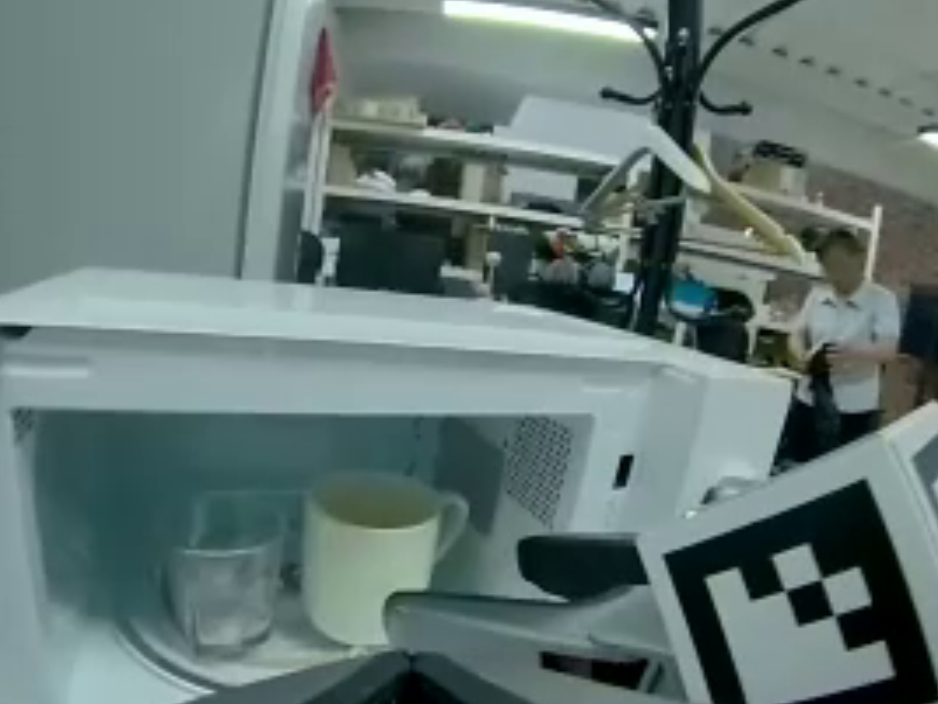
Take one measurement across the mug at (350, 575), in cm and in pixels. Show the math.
True size ≈ 11.6 cm
Opposite edges: (322, 632), (402, 473)
Size in the image = √((402 - 322)² + (632 - 473)²) = 178 px
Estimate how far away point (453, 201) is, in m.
3.34
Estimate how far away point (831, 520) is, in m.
0.10
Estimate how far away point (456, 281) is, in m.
3.18
